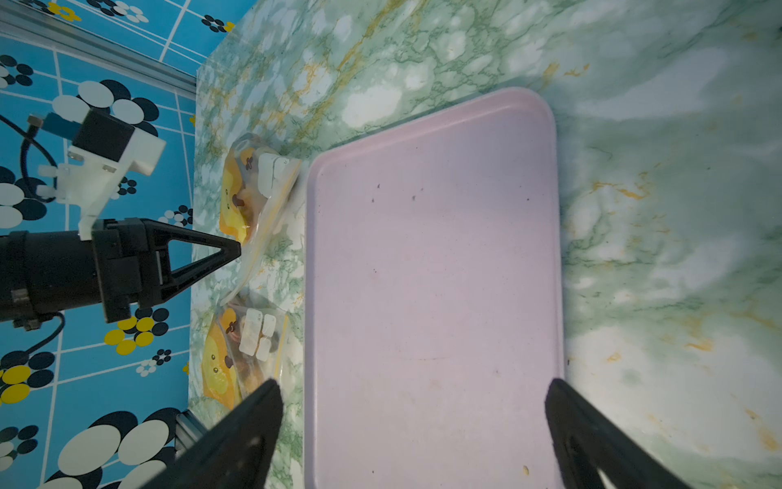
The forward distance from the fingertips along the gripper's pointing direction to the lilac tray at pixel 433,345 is 4.1 inches.
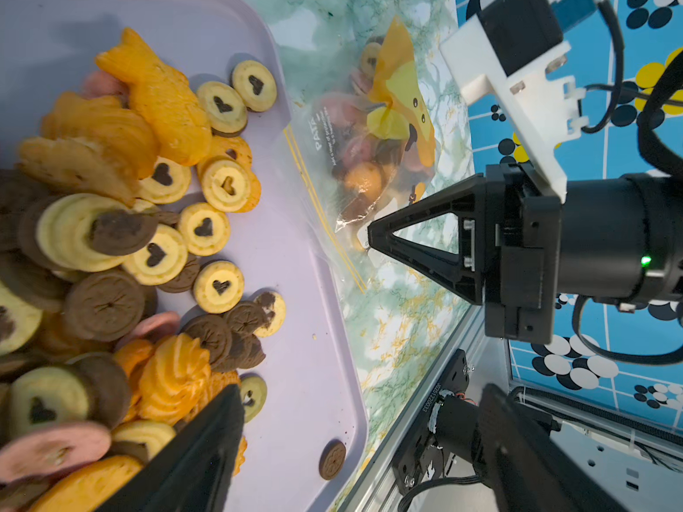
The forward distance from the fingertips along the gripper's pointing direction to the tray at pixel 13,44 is 3.3 inches.
